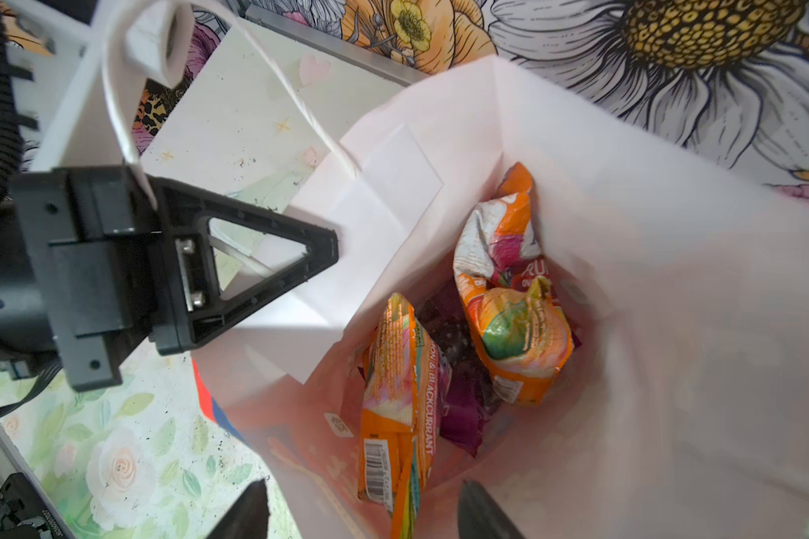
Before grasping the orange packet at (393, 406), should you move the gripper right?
Yes
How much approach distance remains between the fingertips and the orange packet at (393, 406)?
8.4 cm
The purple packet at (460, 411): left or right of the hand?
Right
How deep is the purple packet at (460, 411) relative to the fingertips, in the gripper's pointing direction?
15.5 cm
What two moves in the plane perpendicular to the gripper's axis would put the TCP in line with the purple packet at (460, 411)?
Right 8.6 cm and down 11.3 cm
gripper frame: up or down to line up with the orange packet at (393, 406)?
Down
